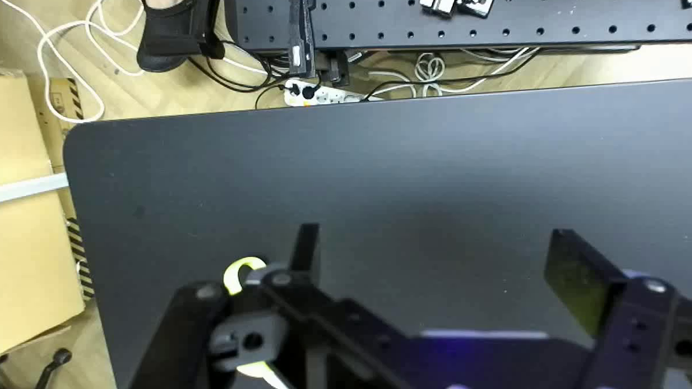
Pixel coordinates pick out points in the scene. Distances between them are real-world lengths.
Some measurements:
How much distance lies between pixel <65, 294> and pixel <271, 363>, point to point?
161.6 cm
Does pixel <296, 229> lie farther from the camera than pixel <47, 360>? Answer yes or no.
No
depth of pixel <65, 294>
142.5 cm
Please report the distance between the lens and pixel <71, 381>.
192.1 cm
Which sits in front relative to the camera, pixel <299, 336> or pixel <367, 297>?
Pixel <299, 336>
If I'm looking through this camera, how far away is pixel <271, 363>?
11.7 cm
